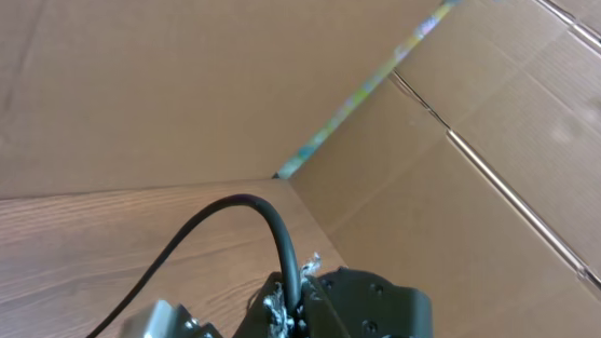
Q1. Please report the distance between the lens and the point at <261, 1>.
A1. Looks like 516 millimetres.

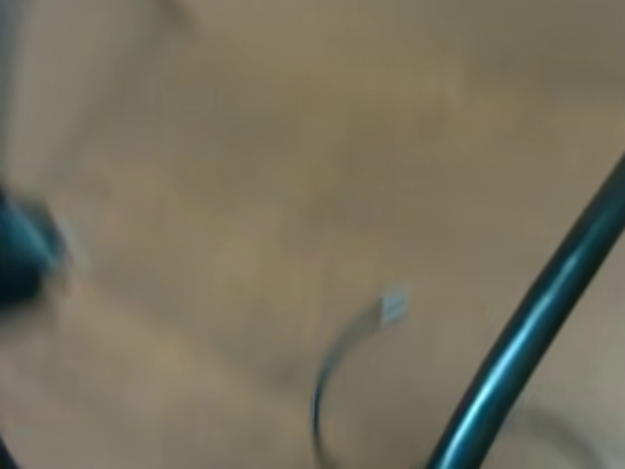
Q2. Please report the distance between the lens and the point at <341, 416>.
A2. Looks like 582 millimetres.

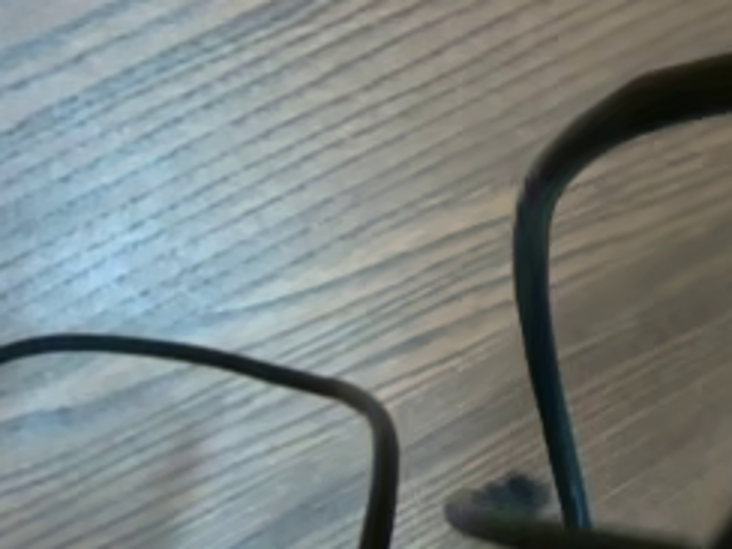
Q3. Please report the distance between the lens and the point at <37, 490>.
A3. Looks like 321 millimetres.

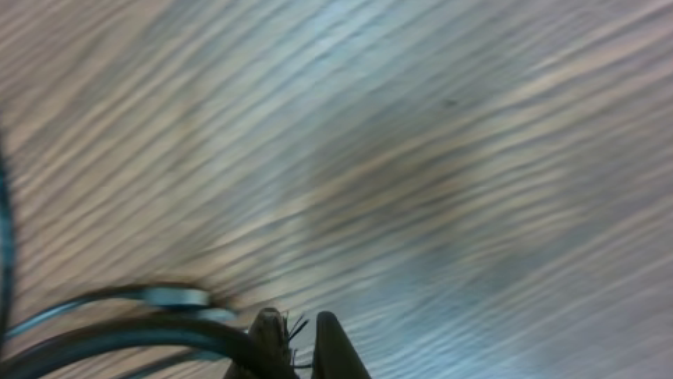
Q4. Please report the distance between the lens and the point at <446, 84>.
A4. Looks like 208 millimetres.

